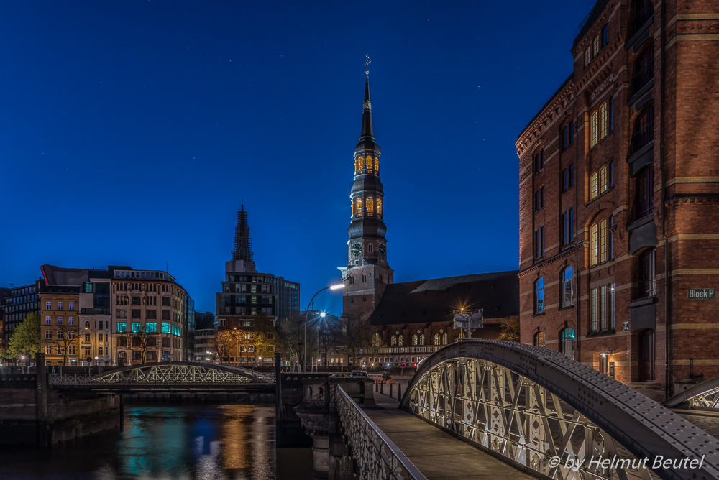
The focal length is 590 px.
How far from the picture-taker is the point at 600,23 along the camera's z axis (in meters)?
30.3

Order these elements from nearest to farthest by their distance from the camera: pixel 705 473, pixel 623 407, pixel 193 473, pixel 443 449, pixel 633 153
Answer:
pixel 705 473
pixel 623 407
pixel 443 449
pixel 633 153
pixel 193 473

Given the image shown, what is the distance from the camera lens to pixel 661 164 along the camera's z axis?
77.5ft

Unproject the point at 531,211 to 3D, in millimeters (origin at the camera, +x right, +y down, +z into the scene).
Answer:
(11978, -1975, 41094)

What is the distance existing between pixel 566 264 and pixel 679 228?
11567 millimetres

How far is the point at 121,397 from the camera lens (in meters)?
49.9

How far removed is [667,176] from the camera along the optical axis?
2344 cm

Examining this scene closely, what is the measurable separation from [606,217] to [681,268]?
7.30 meters

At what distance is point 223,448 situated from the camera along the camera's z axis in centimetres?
3916

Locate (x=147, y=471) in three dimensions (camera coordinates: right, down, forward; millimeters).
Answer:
(-11868, 12952, 33000)

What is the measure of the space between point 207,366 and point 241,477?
860 inches

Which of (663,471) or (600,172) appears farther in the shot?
(600,172)

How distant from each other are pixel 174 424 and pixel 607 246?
129ft

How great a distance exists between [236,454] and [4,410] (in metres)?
18.0

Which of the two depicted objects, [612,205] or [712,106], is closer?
[712,106]

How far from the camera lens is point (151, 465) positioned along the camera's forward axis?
34438 millimetres

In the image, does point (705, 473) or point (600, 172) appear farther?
point (600, 172)

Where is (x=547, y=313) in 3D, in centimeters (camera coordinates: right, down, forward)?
(1168, 458, 3669)

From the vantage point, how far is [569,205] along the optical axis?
113 ft

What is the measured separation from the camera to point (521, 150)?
43.8 m

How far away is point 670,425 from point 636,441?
437 millimetres

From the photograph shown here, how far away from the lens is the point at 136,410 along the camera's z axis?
65375 mm

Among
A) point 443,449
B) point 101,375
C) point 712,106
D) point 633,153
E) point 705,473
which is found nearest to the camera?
point 705,473
